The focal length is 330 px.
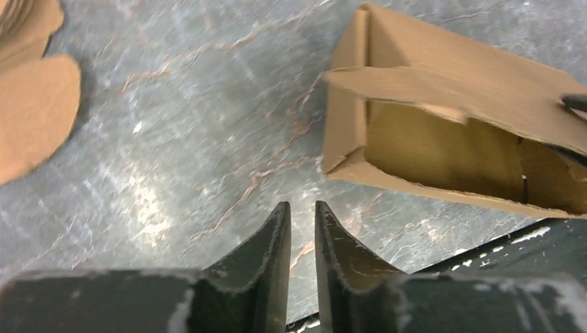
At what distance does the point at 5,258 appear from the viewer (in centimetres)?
20.1

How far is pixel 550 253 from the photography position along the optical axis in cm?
29.7

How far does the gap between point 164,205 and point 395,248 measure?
17.4cm

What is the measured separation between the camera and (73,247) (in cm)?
20.9

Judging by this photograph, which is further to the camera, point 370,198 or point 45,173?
point 370,198

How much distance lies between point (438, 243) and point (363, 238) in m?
0.068

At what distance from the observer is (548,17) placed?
29.2 cm

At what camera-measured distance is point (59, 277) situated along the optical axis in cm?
3.4

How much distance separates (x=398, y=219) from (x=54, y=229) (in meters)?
0.235

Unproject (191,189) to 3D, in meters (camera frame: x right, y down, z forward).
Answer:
(-0.067, 0.015, 0.224)

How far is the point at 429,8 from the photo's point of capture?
0.263m

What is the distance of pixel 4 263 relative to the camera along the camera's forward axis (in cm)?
20.1

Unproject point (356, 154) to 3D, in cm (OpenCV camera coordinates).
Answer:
(3.2, -0.6, 16.9)

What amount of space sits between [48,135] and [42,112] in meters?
0.013

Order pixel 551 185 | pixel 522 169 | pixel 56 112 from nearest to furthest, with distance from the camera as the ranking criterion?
pixel 56 112
pixel 551 185
pixel 522 169

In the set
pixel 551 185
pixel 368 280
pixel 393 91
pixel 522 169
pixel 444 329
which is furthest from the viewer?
pixel 522 169

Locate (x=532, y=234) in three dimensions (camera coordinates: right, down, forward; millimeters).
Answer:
(218, 62, 293)

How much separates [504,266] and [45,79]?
0.367 metres

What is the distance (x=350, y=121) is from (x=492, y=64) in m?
0.099

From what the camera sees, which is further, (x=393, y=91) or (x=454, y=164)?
(x=454, y=164)

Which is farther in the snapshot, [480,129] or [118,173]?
[480,129]

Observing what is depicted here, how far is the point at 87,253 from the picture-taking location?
210mm

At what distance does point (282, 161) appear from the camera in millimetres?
238
